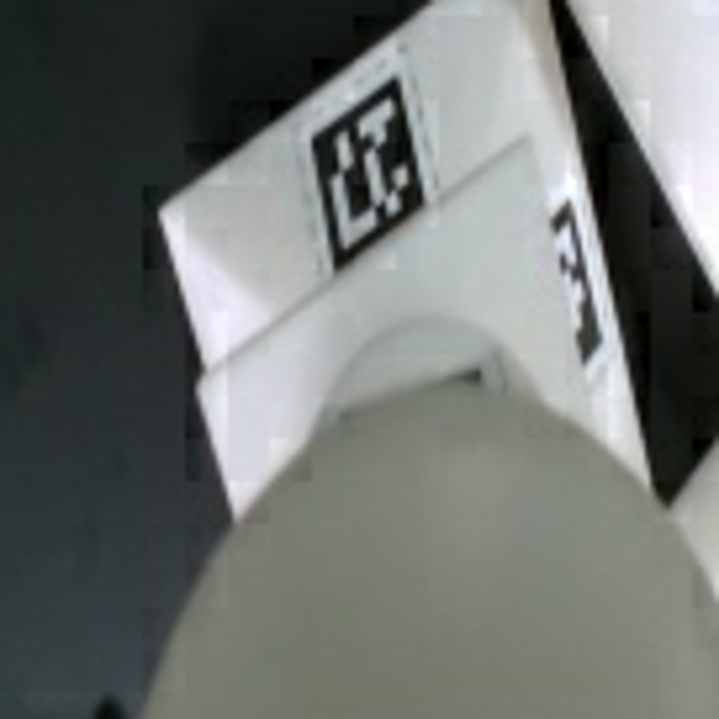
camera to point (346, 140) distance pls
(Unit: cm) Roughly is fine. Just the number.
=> 18
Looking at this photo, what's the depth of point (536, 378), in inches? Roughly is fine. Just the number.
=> 5
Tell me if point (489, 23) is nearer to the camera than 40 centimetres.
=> yep
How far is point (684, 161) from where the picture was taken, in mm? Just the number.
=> 154
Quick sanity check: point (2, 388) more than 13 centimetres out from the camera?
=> yep
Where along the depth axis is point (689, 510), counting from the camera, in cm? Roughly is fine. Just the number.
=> 19
